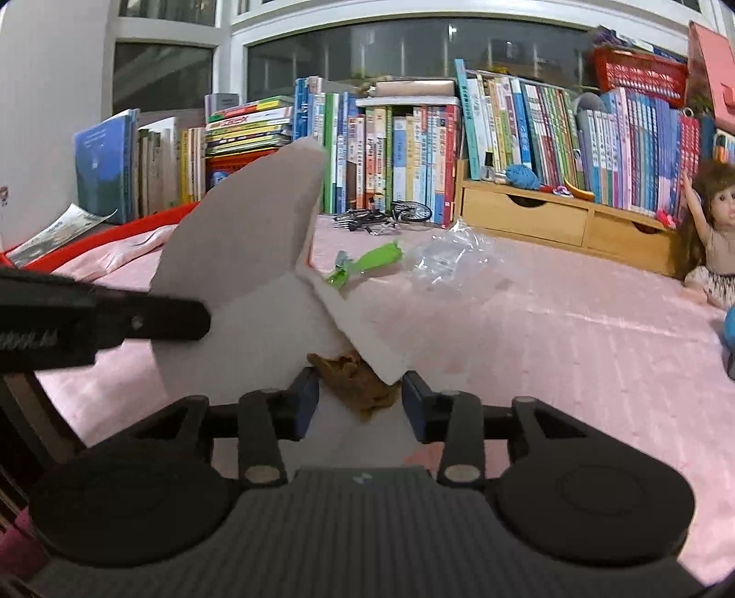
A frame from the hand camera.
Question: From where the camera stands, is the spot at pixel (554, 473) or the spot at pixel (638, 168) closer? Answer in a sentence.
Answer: Depth-wise, of the spot at pixel (554, 473) and the spot at pixel (638, 168), the nearer is the spot at pixel (554, 473).

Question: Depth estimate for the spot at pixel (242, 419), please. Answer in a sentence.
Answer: The image puts the spot at pixel (242, 419) at a depth of 7.6 cm.

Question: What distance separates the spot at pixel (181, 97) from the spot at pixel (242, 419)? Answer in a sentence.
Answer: Measured point to point, the spot at pixel (181, 97) and the spot at pixel (242, 419) are 107.7 cm apart.

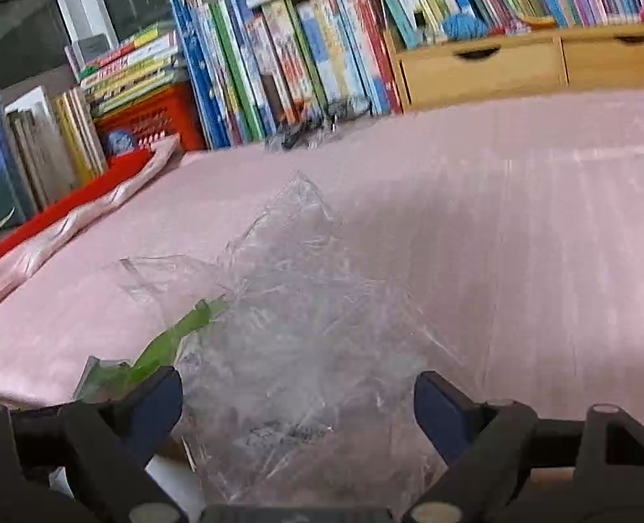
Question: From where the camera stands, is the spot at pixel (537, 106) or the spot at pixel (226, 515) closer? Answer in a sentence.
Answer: Depth-wise, of the spot at pixel (537, 106) and the spot at pixel (226, 515), the nearer is the spot at pixel (226, 515).

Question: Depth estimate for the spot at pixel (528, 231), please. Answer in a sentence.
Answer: The image puts the spot at pixel (528, 231) at a depth of 31.2 cm.

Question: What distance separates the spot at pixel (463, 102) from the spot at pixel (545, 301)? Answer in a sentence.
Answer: Measured point to point, the spot at pixel (463, 102) and the spot at pixel (545, 301) are 51.1 cm apart.

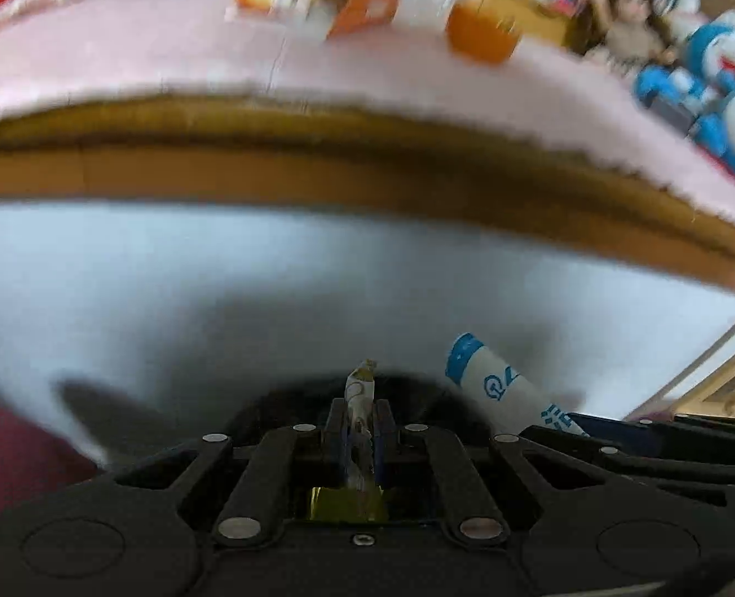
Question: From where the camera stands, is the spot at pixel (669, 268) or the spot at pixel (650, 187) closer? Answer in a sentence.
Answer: Depth-wise, of the spot at pixel (669, 268) and the spot at pixel (650, 187), the nearer is the spot at pixel (650, 187).

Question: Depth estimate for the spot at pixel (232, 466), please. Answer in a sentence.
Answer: The image puts the spot at pixel (232, 466) at a depth of 8.5 cm.

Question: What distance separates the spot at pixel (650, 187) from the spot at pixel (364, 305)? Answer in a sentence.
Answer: Measured point to point, the spot at pixel (650, 187) and the spot at pixel (364, 305) are 21.9 cm apart.

